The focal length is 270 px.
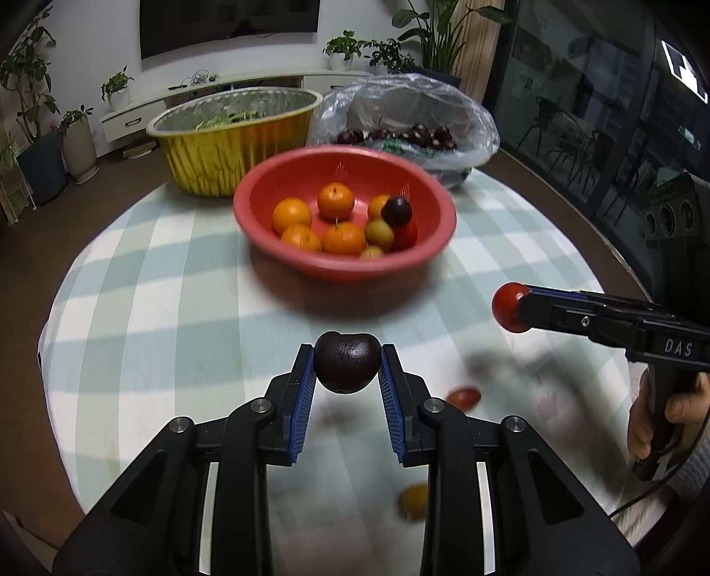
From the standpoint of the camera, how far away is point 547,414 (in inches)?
6.47

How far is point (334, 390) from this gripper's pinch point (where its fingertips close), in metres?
0.021

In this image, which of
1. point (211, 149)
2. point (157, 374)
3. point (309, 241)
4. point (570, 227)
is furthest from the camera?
point (570, 227)

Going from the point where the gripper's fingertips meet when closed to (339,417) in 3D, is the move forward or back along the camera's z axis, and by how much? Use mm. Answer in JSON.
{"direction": "forward", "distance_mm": 33}

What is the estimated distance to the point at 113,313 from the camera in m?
0.186

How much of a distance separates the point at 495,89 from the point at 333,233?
2.975 meters

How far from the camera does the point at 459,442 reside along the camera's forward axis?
0.199 ft

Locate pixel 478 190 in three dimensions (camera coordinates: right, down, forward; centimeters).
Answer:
(21.3, -15.1, 38.7)

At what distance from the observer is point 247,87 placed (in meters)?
1.560

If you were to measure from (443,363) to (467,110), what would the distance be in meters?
0.329

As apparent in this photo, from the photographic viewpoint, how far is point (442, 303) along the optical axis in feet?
0.759

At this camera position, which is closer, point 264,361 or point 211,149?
point 264,361

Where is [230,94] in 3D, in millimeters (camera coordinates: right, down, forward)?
(-201, -329, 359)

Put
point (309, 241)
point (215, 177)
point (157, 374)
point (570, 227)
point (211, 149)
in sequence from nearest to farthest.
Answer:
point (157, 374)
point (309, 241)
point (211, 149)
point (215, 177)
point (570, 227)

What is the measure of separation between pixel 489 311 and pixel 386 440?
0.151m

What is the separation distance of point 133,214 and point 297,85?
1.920 metres

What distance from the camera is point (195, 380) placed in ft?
0.542

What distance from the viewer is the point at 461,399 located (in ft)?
0.533

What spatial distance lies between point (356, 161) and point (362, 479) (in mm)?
305

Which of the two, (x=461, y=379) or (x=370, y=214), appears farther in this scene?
(x=370, y=214)

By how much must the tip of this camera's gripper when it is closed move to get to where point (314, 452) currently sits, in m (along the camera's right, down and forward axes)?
(-0.020, 0.070, 0.016)

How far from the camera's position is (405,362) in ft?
0.632

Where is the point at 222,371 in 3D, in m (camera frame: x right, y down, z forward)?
(-0.088, 0.062, 0.173)

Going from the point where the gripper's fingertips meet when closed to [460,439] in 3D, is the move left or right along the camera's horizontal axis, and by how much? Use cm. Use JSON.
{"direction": "right", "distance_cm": 3.1}

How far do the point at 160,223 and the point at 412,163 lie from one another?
313 millimetres

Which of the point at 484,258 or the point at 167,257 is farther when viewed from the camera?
the point at 484,258

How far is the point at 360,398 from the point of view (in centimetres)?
17.3
